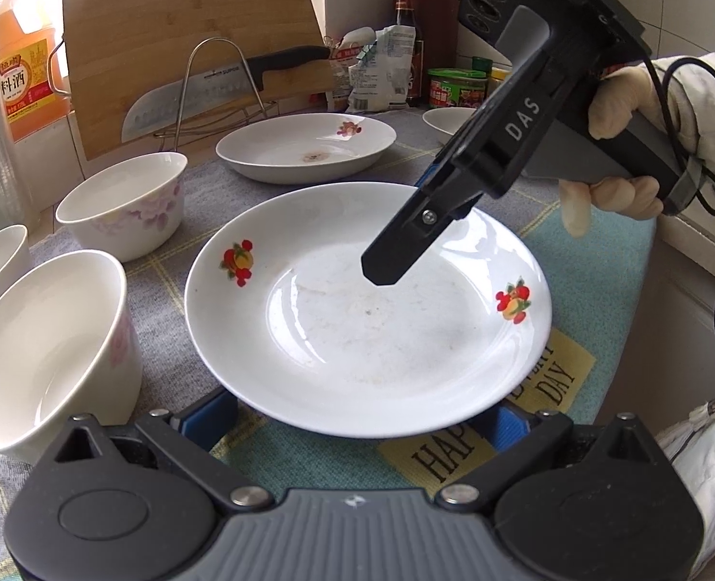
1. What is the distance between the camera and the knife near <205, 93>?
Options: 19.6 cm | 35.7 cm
35.7 cm
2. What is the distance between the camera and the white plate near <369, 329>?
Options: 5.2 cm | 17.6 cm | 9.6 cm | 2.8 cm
17.6 cm
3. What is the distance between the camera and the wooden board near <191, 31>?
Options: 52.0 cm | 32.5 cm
32.5 cm
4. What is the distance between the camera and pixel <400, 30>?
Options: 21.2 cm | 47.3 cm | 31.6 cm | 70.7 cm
47.3 cm
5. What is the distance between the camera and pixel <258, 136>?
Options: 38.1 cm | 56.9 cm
38.1 cm
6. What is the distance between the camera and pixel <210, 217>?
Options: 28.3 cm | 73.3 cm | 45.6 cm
28.3 cm
